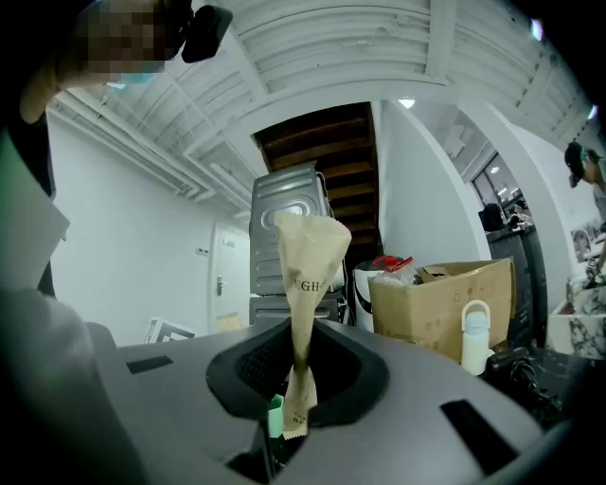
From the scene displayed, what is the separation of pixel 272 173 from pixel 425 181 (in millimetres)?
1143

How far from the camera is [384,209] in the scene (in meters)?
1.910

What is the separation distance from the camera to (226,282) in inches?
89.16

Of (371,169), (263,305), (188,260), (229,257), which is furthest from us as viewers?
(229,257)

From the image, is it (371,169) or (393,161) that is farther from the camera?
(371,169)

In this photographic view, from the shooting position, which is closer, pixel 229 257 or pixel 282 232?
pixel 282 232

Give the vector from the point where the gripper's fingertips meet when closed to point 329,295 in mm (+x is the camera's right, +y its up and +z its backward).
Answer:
(129, -190, -559)

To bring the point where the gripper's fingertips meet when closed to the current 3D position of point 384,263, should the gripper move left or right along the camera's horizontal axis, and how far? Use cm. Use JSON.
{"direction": "right", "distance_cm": 43.5}

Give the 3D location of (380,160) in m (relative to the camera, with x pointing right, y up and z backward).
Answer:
(0.929, 1.027, -1.472)

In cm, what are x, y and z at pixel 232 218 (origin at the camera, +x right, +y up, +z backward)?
(-137.9, 51.4, -257.7)

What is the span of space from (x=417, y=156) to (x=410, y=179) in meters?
0.237

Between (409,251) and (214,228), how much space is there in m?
2.766

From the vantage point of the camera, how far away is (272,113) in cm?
101.3

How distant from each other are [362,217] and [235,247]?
2.284 metres

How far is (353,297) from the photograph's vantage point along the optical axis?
147.1 centimetres

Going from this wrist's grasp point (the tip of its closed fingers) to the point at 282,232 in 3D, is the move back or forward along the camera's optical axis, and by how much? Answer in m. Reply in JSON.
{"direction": "back", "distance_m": 0.022}

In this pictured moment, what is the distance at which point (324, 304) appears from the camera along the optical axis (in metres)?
0.658

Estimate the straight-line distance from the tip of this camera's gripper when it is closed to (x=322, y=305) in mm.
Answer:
611

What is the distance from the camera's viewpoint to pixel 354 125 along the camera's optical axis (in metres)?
1.200

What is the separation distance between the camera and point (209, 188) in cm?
164.7

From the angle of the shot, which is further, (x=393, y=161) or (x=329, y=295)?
(x=393, y=161)

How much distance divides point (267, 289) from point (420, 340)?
2.332 feet

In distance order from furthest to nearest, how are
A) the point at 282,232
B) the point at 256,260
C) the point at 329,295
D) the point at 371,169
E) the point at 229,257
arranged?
the point at 229,257, the point at 371,169, the point at 256,260, the point at 329,295, the point at 282,232

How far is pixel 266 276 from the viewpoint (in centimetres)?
77.7

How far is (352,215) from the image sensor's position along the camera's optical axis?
192.2 centimetres

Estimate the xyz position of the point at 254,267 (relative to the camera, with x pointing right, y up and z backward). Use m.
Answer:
(-0.292, -0.134, -0.814)

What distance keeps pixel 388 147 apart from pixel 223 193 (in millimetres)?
2252
